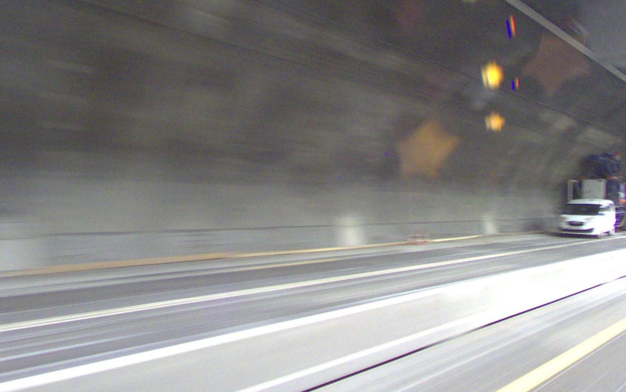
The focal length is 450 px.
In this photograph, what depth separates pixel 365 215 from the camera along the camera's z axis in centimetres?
1589

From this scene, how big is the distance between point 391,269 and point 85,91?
7.48 meters

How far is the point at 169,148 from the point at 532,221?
2158 centimetres

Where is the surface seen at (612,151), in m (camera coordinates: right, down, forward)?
(18.25, -2.63, 28.79)

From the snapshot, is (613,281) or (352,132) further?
(352,132)

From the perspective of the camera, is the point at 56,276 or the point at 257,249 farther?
the point at 257,249

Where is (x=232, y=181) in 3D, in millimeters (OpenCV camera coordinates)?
(-2179, -370, 12015)

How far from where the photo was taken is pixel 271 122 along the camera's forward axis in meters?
12.3

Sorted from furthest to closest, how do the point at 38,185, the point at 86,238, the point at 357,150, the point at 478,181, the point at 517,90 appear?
the point at 478,181, the point at 517,90, the point at 357,150, the point at 86,238, the point at 38,185

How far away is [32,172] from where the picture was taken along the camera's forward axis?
342 inches

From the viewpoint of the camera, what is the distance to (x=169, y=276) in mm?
8809

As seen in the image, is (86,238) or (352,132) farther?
(352,132)

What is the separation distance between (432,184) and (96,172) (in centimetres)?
1318

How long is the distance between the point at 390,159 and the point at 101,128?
1008 cm

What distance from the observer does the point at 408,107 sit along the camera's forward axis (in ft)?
51.0

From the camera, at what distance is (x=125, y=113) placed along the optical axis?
968 cm

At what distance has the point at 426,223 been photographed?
18.4 meters

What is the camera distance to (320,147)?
1390cm

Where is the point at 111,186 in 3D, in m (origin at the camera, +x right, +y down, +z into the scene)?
(-4.50, -0.21, 9.80)

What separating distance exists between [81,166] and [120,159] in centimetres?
85

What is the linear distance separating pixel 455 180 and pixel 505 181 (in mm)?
4808

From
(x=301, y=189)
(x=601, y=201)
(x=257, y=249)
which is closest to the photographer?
(x=257, y=249)

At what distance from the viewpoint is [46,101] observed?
28.0 feet
